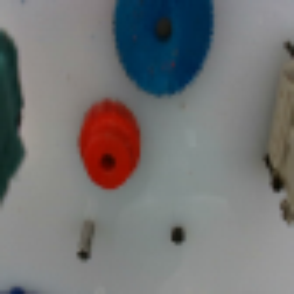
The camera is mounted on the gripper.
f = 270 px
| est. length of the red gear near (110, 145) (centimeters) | 7.7 |
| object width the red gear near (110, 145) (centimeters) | 4.7 |
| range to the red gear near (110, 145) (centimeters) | 21.5 |
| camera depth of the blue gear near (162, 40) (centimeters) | 19.9 |
